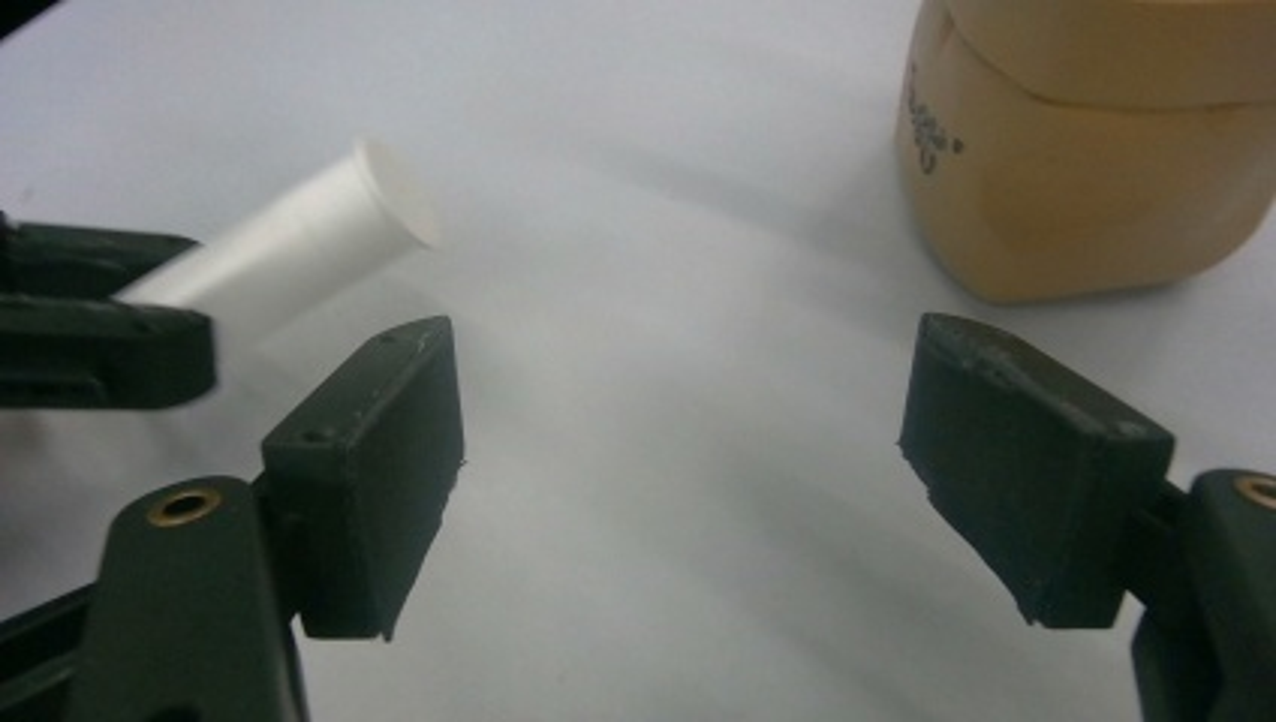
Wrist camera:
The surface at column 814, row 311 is 0mm above the table.
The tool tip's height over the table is 41mm.
